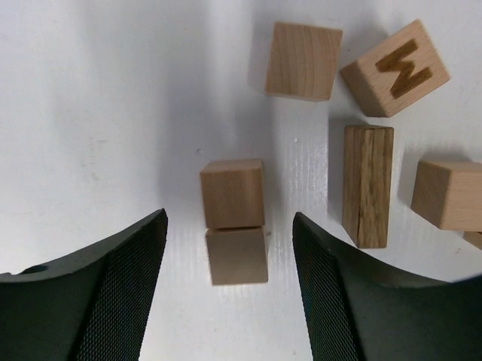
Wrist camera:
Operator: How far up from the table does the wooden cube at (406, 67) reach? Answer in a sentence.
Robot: It's 29 mm tall.
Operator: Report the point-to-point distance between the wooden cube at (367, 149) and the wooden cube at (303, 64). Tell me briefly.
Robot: About 48 mm.
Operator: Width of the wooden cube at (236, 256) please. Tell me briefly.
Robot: Around 29 mm, I'd say.
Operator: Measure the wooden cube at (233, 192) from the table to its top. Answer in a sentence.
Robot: I'd say 33 mm.
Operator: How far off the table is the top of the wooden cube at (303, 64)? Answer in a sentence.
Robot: It reaches 29 mm.
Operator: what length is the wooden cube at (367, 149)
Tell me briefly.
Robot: Probably 59 mm.
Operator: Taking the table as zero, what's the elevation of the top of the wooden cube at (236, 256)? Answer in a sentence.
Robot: Its top is 31 mm up.
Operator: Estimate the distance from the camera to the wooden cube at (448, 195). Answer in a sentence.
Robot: Its depth is about 137 mm.
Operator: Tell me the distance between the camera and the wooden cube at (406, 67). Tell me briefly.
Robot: About 125 mm.
